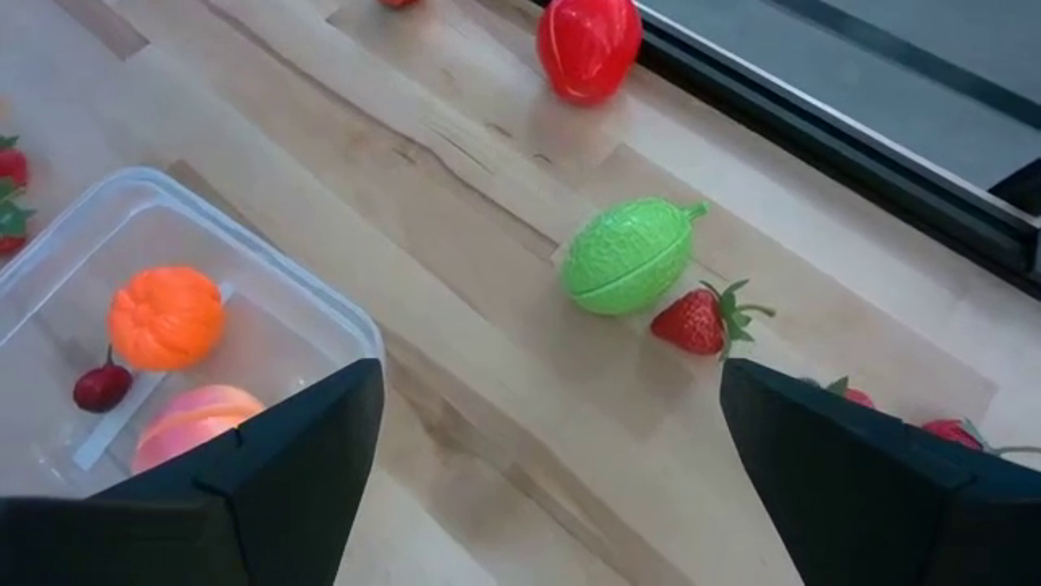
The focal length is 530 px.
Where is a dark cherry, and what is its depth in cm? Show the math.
Location: (101, 386)
Endpoints: (89, 371), (121, 401)
Span in pixels = √((121 − 89)² + (401 − 371)²) = 44 px
Real span ≈ 2.1 cm
Distance = focal length × real span ÷ span in pixels = 530 × 2.1 ÷ 44 = 25.3 cm
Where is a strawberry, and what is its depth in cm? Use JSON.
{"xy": [700, 319], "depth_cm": 24.3}
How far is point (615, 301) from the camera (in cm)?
24.2
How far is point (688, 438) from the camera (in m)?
0.253
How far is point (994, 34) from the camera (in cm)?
133.2
